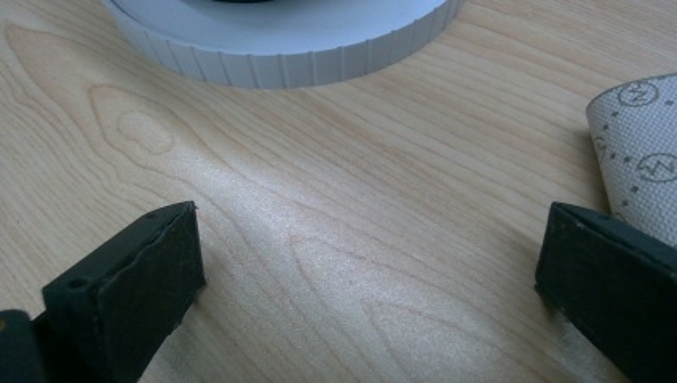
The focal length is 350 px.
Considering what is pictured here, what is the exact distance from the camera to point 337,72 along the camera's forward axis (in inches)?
4.89

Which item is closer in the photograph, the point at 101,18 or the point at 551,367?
the point at 551,367

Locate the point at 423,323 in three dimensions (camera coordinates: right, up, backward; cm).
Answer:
(2.2, -3.4, -9.0)

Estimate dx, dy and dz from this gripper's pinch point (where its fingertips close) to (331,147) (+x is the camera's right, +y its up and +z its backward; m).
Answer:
(-0.011, 0.021, -0.003)

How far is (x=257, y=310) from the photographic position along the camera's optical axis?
9.2 cm

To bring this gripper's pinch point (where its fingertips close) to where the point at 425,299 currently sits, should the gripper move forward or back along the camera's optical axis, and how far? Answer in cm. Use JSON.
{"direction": "back", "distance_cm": 2.0}

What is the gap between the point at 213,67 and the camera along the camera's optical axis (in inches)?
4.82

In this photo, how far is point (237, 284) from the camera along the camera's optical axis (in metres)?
0.095

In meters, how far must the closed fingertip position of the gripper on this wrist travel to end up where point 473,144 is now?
0.043

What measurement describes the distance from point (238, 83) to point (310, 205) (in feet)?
0.182

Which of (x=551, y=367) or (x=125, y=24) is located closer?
(x=551, y=367)

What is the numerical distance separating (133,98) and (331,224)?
0.287ft

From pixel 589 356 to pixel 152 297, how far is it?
0.334 ft

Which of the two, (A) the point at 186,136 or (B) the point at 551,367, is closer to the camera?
(B) the point at 551,367

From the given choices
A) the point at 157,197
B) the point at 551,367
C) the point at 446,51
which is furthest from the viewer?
the point at 446,51

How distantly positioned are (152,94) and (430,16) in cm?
10.5

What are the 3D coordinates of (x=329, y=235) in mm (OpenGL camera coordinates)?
(-2, -13, -101)

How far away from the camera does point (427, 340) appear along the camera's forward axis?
88 millimetres

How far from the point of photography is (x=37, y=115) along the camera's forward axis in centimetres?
12.2

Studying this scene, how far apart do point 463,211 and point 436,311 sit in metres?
0.031

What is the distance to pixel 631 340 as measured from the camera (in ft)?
0.201

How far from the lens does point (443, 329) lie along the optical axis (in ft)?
0.292

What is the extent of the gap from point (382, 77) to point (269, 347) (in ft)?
0.321

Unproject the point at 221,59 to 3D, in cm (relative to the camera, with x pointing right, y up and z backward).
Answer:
(-4.0, 4.5, -11.8)

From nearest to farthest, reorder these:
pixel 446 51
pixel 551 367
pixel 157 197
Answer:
pixel 551 367
pixel 157 197
pixel 446 51

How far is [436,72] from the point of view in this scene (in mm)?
130

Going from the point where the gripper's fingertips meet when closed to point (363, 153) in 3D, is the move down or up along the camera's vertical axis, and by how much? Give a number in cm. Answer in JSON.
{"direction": "up", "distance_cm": 1.9}
